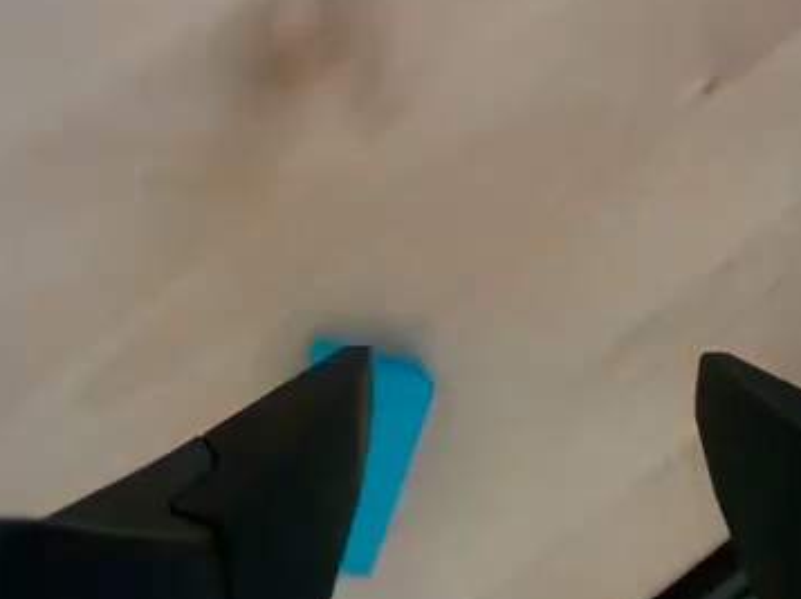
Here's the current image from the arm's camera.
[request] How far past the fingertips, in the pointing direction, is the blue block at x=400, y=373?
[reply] around 8.1 centimetres
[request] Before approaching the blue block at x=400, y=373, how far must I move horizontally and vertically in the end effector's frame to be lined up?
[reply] left by 2.8 centimetres, then down by 4.4 centimetres
